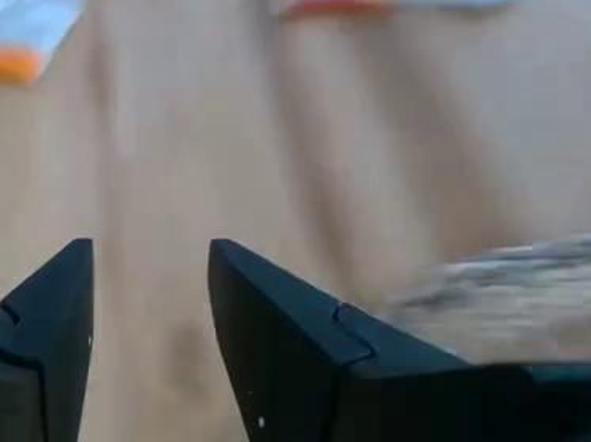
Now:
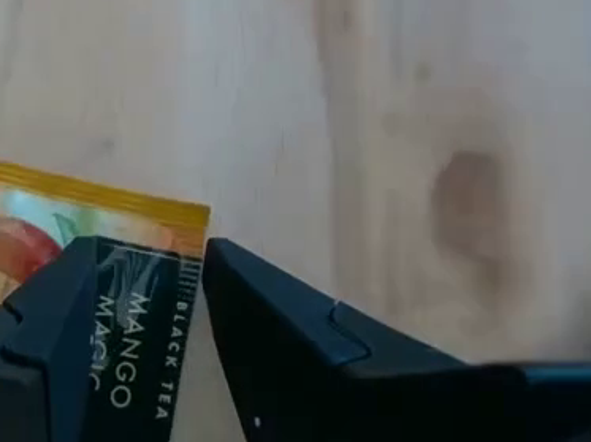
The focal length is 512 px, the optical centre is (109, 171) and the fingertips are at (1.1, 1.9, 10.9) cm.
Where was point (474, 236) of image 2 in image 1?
[193, 375]
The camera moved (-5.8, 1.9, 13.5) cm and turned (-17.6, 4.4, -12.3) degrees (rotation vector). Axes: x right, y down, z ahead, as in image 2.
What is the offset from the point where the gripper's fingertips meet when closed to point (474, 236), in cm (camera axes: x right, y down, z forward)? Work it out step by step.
Same point in image 1: (193, 375)
Lens distortion: small
With the camera's turn undone = (193, 375) rotated by (17.6, -4.4, 12.3) degrees = (123, 216)
Disparity in x = 123 - 474 = -351 px
Pixels from centre = 123 - 109 = 14 px
Depth = (focal length × move right - pixels from centre × move ahead) / disparity = (512 × (-5.8) - 14 × 13.5) / (-351) = (-2969.6 - 189) / (-351) = -3158.6 / (-351) = 9.0 cm
Right of the camera = (x - centre x) × depth / focal length = (474 - 109) × 9.0 / 512 = 6.4 cm
Down from the camera = (y - centre y) × depth / focal length = (236 - 171) × 9.0 / 512 = 1.1 cm
Offset = (right, down, depth) - fingertips = (6.4, 1.1, 9.0) - (1.1, 1.9, 10.9) = (5.3, -0.8, -1.9) cm
If I closed now, would that point be between the fingertips? no
